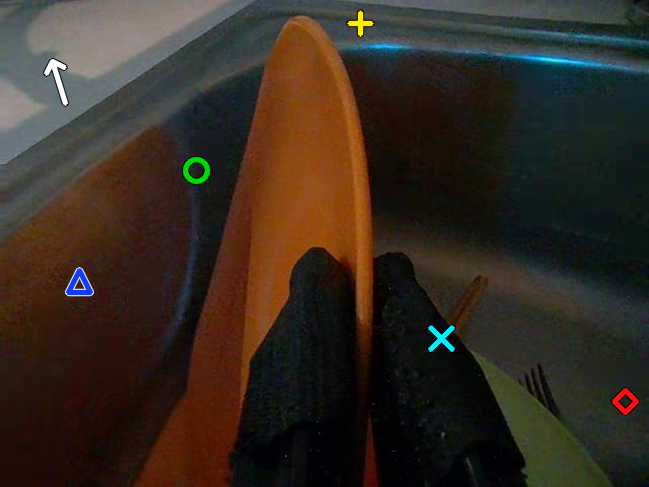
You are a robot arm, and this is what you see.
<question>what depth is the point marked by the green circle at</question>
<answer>~24.5cm.</answer>
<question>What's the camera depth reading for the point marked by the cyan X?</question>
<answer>~6.5cm.</answer>
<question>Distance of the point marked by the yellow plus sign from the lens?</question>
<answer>~27.5cm.</answer>
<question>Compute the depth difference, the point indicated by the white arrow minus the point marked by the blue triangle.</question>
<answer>~7.7cm.</answer>
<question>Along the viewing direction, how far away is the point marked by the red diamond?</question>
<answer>~26.2cm.</answer>
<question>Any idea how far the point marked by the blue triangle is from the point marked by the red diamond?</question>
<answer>~33.1cm.</answer>
